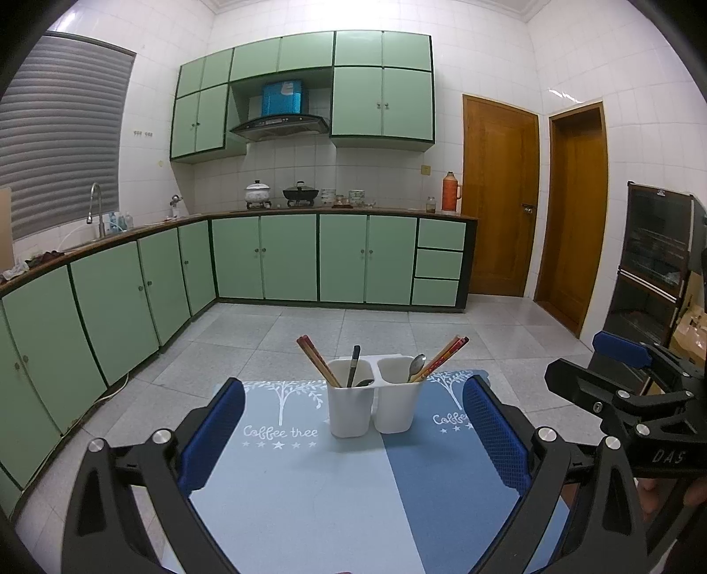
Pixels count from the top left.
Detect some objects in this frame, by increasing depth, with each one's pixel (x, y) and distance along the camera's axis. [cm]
- wooden chopsticks: [304, 341]; 31.5 cm
- wooden chopsticks: [457, 343]; 33.0 cm
- white utensil holder: [350, 409]; 38.5 cm
- white utensil holder: [397, 399]; 38.6 cm
- metal spoon: [417, 363]; 42.1 cm
- black range hood: [278, 125]; 174.9 cm
- orange thermos: [451, 187]; 189.5 cm
- white pot: [257, 191]; 205.4 cm
- brown wooden door: [501, 176]; 215.0 cm

